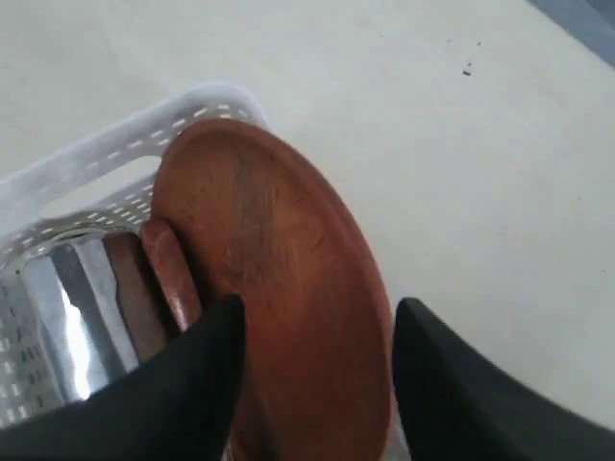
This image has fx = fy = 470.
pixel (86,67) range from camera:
27.8cm
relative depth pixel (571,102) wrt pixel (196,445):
19.3cm
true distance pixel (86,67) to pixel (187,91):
6.2cm
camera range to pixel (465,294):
24.9cm
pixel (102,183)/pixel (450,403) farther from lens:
pixel (102,183)
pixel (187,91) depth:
27.1cm
